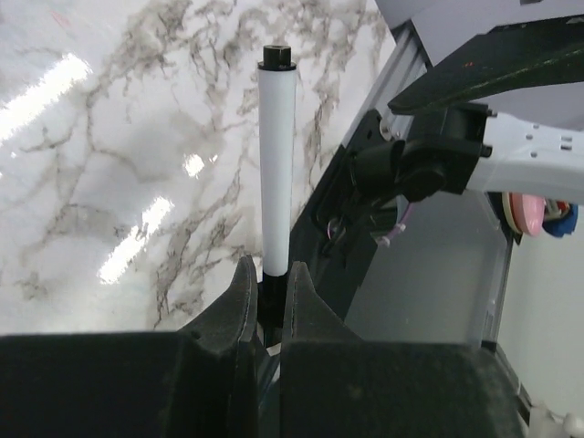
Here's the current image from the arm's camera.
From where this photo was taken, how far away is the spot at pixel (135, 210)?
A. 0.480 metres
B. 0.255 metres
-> B
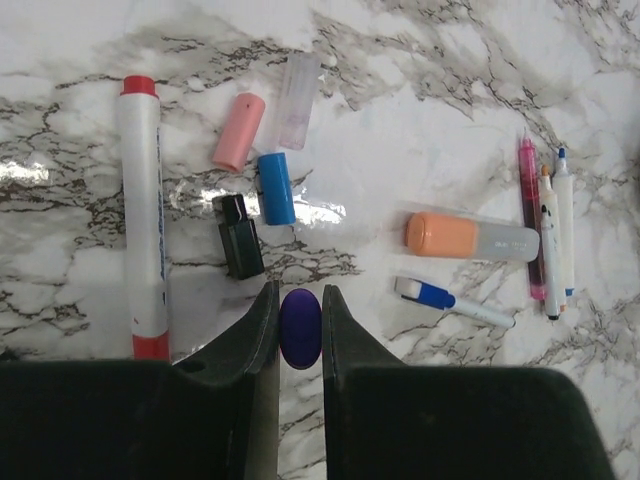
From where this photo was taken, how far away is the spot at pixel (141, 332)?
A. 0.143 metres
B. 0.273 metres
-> A
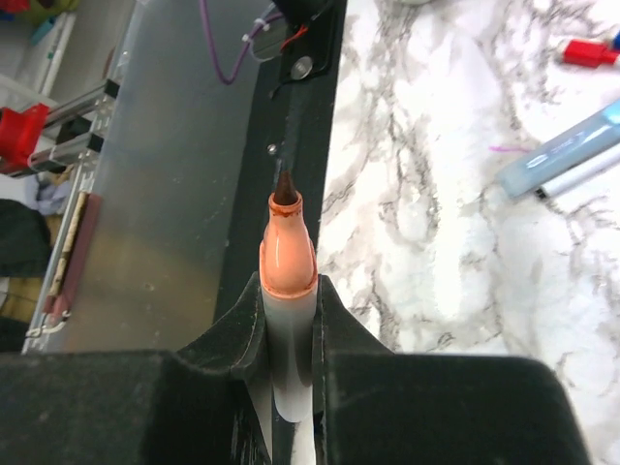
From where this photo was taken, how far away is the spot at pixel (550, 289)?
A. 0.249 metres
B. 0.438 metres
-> A
